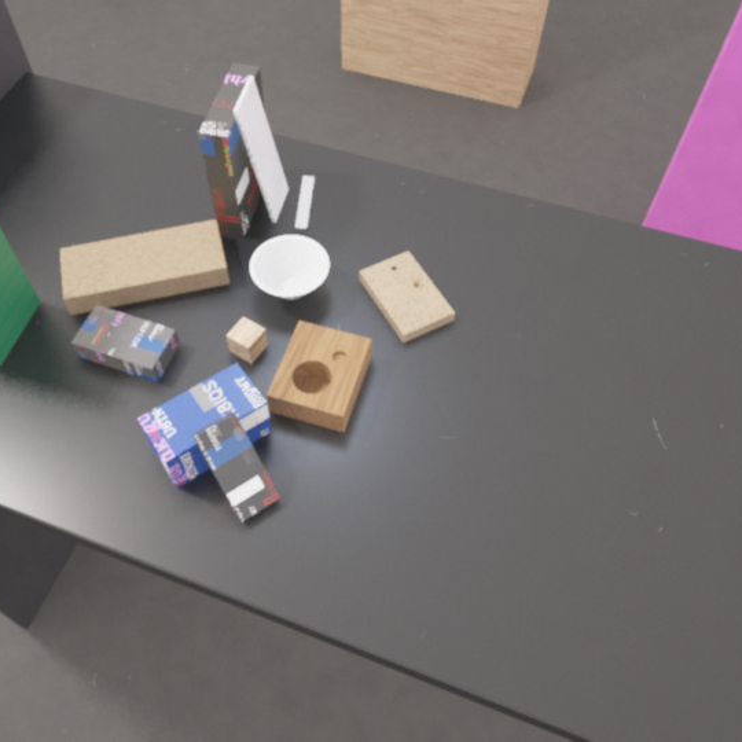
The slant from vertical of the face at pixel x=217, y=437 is 47 deg.
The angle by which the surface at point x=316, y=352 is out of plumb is 90 deg.
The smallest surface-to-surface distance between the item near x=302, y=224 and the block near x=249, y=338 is 0.15 m.
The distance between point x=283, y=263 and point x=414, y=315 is 0.16 m.
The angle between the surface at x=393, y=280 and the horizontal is 0 deg.
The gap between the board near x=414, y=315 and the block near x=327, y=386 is 0.04 m.
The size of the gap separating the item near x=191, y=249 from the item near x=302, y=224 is 0.09 m.
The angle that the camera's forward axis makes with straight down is 33 deg.
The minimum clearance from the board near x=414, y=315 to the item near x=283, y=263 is 0.04 m.
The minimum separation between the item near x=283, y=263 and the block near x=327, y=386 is 0.03 m.
